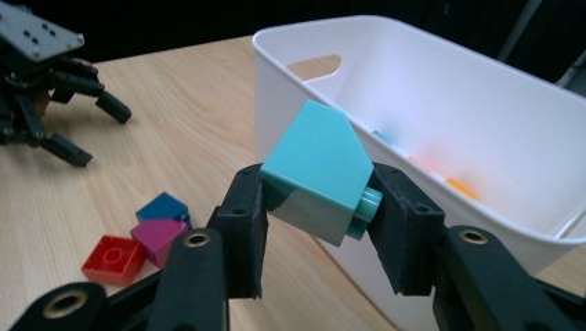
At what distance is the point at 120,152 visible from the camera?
0.343m

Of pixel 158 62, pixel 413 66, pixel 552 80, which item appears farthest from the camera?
pixel 552 80

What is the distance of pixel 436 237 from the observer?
0.070m

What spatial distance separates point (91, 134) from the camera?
1.182ft

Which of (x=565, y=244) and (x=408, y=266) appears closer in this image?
(x=408, y=266)

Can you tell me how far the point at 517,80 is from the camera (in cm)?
25.1

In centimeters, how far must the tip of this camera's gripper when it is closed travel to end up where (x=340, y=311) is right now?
16.7

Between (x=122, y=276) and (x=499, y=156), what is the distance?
338 mm

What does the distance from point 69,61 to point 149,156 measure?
14.1 cm

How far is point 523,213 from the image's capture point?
272 millimetres

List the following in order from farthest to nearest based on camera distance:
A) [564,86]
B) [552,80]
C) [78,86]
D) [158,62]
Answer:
1. [552,80]
2. [564,86]
3. [158,62]
4. [78,86]

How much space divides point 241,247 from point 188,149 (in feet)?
1.025

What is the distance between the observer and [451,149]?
12.45 inches

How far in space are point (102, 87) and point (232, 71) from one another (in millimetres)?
211

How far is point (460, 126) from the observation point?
0.986 feet

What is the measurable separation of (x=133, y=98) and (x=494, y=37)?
212.8cm

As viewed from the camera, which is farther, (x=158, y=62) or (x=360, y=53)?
(x=158, y=62)

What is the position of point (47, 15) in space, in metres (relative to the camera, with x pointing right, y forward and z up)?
(-0.632, 0.772, 0.391)

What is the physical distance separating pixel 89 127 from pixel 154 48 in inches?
29.56

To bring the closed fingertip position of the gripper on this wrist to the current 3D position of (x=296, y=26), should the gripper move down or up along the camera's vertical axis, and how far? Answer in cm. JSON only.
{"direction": "up", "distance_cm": 13.8}

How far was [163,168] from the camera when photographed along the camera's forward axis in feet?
1.085

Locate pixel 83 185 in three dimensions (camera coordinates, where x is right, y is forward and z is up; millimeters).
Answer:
(-211, 302, -19)

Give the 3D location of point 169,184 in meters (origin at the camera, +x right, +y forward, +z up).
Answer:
(-0.129, 0.316, -0.019)

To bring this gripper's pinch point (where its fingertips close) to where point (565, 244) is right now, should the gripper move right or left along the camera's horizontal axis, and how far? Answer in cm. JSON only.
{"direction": "right", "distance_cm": 10.3}

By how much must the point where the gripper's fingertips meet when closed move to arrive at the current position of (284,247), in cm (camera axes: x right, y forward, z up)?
(-1.6, 16.2, -6.6)

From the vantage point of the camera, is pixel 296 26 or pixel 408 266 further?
pixel 296 26

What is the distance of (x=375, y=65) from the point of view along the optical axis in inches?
13.67
